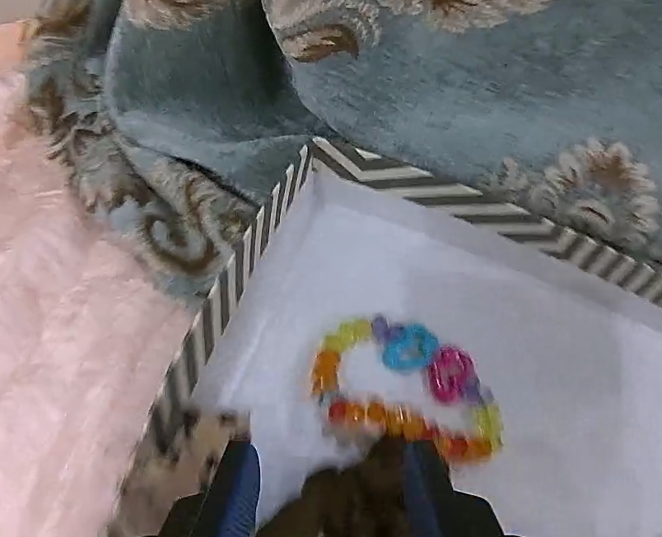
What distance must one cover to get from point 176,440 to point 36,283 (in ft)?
0.38

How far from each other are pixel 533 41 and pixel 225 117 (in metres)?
0.14

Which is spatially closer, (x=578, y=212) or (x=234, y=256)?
(x=234, y=256)

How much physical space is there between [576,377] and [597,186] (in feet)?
0.29

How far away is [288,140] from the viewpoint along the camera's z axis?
0.23m

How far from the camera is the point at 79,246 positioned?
8.38 inches

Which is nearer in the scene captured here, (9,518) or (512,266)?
(9,518)

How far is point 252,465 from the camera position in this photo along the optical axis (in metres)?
0.11

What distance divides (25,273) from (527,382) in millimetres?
224

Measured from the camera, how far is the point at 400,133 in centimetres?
21.7

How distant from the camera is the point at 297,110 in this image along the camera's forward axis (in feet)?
0.75

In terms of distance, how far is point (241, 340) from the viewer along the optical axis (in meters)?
0.18

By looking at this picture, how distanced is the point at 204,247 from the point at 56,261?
7.1 cm

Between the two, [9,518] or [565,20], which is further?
[565,20]

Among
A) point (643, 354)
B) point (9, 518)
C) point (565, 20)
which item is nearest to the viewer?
point (9, 518)

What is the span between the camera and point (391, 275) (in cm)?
20.9

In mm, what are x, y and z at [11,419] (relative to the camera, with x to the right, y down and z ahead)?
(-124, 55, 161)

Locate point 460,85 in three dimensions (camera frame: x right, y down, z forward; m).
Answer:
(0.057, -0.083, 0.210)

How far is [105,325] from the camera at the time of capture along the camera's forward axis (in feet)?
0.64

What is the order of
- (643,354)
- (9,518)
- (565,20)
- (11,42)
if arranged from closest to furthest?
(9,518), (565,20), (643,354), (11,42)

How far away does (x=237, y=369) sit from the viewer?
0.17m

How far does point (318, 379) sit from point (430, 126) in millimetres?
120

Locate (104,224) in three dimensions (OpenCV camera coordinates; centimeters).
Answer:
(-10.3, -2.2, 21.5)
